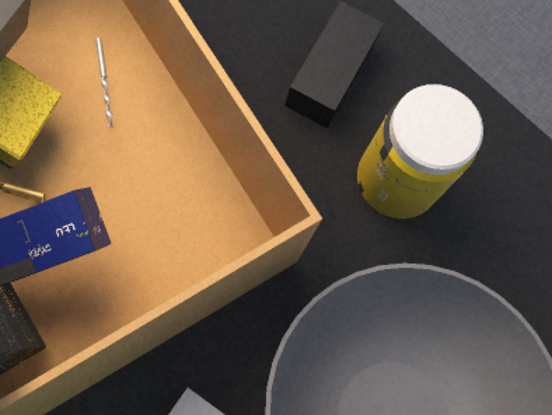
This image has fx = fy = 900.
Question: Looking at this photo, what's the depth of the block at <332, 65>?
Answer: ~68.3 centimetres

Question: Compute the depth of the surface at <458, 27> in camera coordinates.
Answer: ~146.2 centimetres

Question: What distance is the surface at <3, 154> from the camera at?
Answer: ~62.0 centimetres

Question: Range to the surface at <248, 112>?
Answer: ~57.6 centimetres

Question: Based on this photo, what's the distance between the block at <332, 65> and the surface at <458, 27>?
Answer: ~83.8 centimetres

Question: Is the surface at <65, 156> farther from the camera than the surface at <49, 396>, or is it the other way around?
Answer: the surface at <65, 156>

